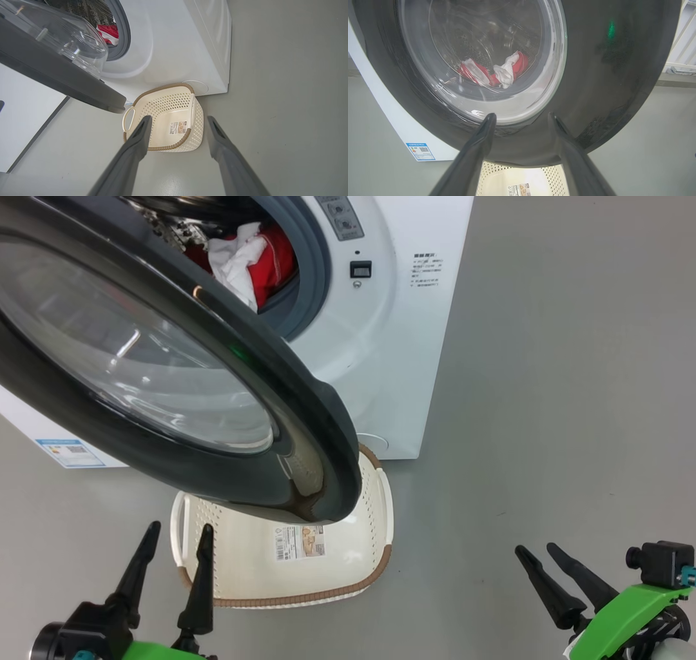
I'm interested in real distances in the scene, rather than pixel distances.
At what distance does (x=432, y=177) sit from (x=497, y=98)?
41.3 centimetres

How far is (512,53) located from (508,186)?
46.4 centimetres

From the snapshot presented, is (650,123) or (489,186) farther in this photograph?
(650,123)

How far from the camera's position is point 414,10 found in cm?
25.1

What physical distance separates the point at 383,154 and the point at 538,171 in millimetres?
665

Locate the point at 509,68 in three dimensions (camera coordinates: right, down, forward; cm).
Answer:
(-3.8, -8.4, 41.9)

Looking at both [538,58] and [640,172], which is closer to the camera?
[538,58]

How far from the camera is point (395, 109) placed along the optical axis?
1.171 ft

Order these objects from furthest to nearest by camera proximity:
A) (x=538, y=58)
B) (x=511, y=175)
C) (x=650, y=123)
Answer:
(x=650, y=123), (x=511, y=175), (x=538, y=58)

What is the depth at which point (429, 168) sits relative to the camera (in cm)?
50.5

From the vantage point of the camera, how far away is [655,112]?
0.91 m

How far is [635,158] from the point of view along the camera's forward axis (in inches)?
23.57

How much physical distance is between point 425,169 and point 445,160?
8.3 cm

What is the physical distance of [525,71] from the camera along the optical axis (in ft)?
1.31

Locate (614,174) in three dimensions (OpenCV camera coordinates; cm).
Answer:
(39.1, 33.7, 53.0)

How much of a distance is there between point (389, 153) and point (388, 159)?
0.110 feet

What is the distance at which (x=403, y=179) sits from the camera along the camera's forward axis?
0.46 m

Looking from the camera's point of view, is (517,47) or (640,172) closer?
(517,47)

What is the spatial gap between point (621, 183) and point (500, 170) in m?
0.49

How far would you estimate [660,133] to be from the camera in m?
0.74

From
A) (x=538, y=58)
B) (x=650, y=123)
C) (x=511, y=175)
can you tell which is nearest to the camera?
(x=538, y=58)

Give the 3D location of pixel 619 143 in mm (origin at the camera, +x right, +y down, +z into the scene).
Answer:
(516, 257, 669)

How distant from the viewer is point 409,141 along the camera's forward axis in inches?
17.22
